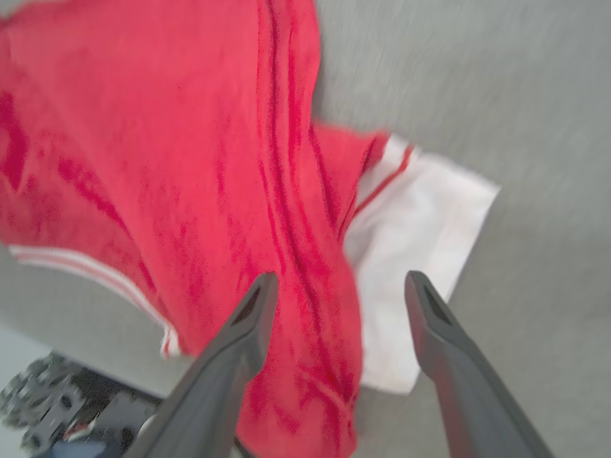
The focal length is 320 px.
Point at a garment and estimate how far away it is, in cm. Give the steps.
Pixel: (148, 155)
Edge pixels: (122, 296), (318, 36)
Size in the image = sqrt((318 - 122)^2 + (296 - 36)^2) = 326 px
True size: about 20.5 cm
Depth = focal length * true size / size in the image = 320 * 20.5 / 326 = 20.1 cm
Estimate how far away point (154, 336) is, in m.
0.205
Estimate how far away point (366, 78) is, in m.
0.172
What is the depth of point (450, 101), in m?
0.162
